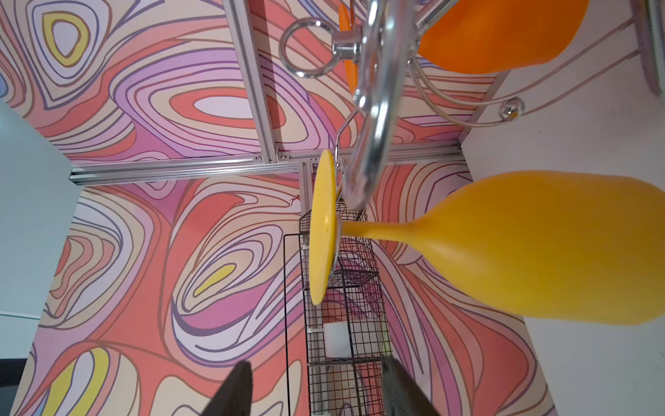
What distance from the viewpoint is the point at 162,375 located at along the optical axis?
1.575 feet

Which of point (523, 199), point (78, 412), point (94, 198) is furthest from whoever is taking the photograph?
point (94, 198)

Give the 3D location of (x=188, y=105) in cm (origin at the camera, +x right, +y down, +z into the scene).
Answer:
(-29.4, -19.4, 54.0)

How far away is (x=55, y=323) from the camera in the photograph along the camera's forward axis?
1.656ft

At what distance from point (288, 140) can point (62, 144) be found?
1.676ft

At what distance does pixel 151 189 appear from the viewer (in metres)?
0.651

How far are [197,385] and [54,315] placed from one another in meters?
0.340

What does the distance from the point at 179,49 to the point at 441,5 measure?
0.466 metres

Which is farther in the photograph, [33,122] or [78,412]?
[33,122]

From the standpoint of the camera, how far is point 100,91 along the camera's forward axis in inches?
19.37

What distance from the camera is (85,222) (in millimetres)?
603

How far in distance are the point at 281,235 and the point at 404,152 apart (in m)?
0.365

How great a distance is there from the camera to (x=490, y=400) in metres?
0.504

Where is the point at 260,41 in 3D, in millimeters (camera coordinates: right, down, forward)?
(-122, -259, 459)

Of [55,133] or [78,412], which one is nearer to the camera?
[78,412]

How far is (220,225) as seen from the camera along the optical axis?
620 mm

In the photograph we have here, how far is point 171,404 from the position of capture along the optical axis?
1.516ft
